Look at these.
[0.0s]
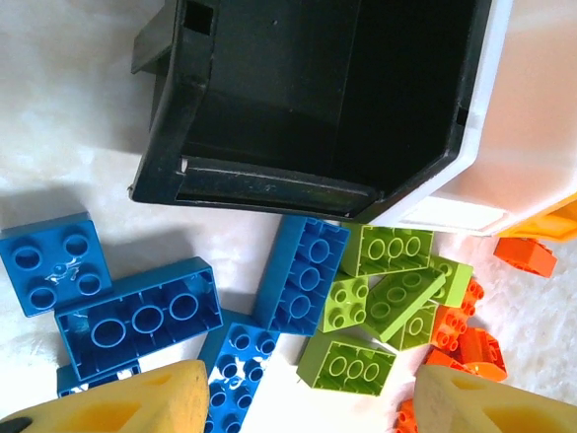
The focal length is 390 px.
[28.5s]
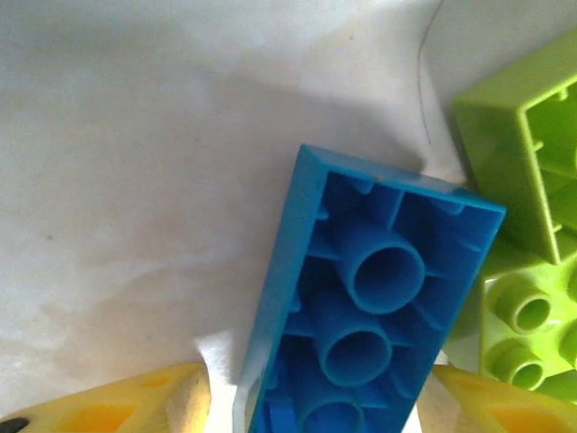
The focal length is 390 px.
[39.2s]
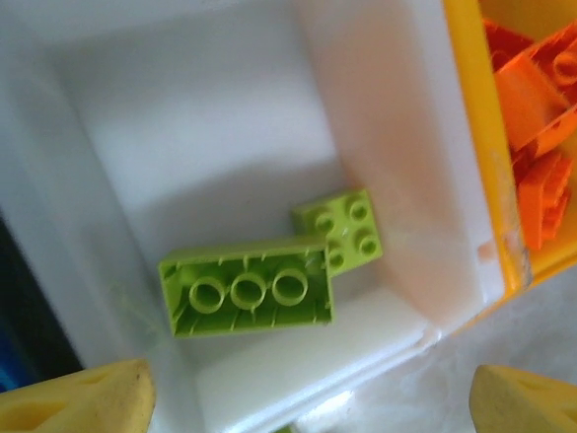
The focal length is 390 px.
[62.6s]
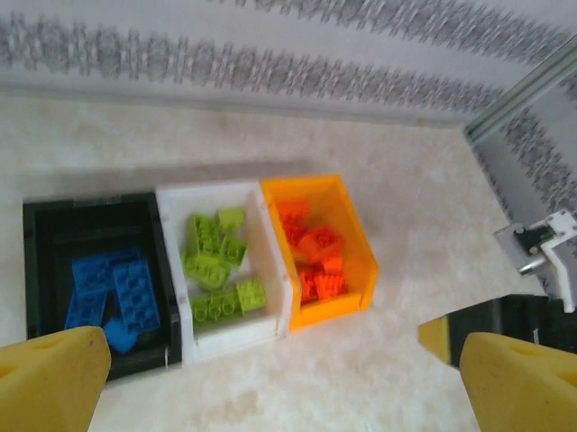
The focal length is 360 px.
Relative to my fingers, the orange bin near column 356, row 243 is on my right.
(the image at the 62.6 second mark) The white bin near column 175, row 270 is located 27.7 centimetres from the end effector's fingertips.
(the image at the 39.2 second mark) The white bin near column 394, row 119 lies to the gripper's right.
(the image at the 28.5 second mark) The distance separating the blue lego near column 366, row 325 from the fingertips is 3.3 centimetres.
